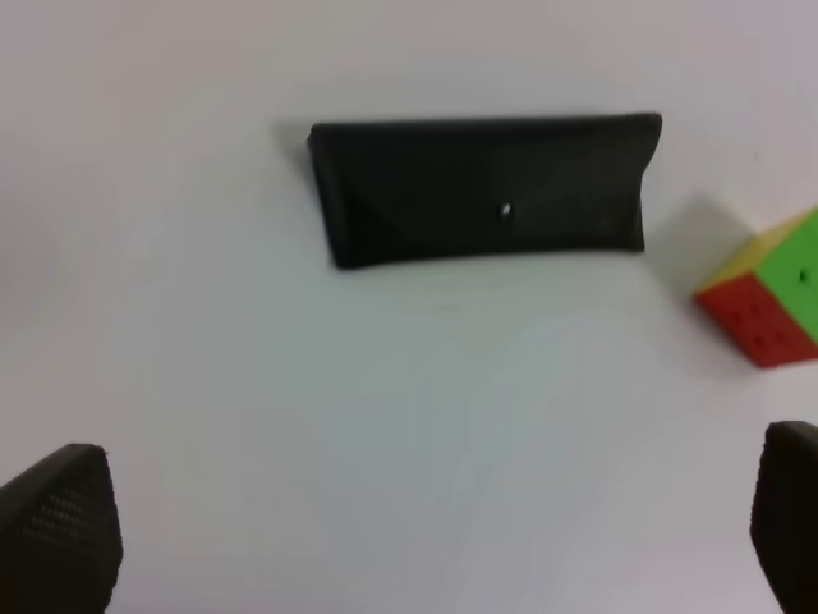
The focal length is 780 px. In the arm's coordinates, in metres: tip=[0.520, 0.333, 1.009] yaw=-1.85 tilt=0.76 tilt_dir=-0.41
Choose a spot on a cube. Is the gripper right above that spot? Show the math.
Cube: pixel (767, 297)
Where the gripper would land: (356, 553)
Error right in the image ≈ 0.183 m
Error up in the image ≈ 0.103 m
Image right, in the arm's axes = (cos(yaw), sin(yaw)) = (cos(-1.85), sin(-1.85)) = (-0.276, -0.961)
Image up, in the arm's axes = (-sin(yaw), cos(yaw)) = (0.961, -0.276)
Move = error right × image right + error up × image up = 0.183 × (-0.276, -0.961) + 0.103 × (0.961, -0.276) = (0.048, -0.204) m
Goal = tip + move = (0.520, 0.333) + (0.048, -0.204) = (0.568, 0.129) m
Length of the move = √(0.048² + (-0.204)²) = 0.210 m
Lined up (within 0.02 m)? 0.210 ≥ 0.02, so no
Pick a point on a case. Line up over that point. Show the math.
Case: pixel (483, 187)
Where the gripper would land: (356, 553)
Error right in the image ≈ 0.059 m
Error up in the image ≈ 0.162 m
Image right, in the arm's axes = (cos(yaw), sin(yaw)) = (cos(-1.85), sin(-1.85)) = (-0.276, -0.961)
Image up, in the arm's axes = (-sin(yaw), cos(yaw)) = (0.961, -0.276)
Move = error right × image right + error up × image up = 0.059 × (-0.276, -0.961) + 0.162 × (0.961, -0.276) = (0.139, -0.101) m
Goal = tip + move = (0.520, 0.333) + (0.139, -0.101) = (0.659, 0.232) m
Length of the move = √(0.139² + (-0.101)²) = 0.172 m
Lined up to begin with (within 0.02 m)? 0.172 ≥ 0.02, so no
